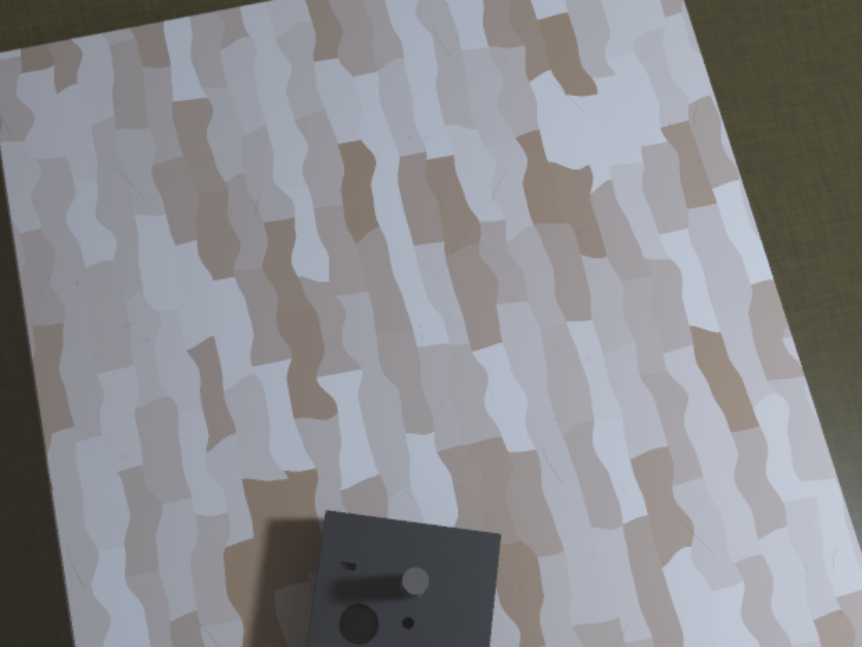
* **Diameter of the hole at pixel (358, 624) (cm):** 2.9
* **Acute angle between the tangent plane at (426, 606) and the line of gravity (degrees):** 90
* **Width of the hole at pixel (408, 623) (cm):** 0.9
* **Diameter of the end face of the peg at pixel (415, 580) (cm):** 1.8
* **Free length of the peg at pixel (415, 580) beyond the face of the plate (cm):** 5.2
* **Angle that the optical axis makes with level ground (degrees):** 74
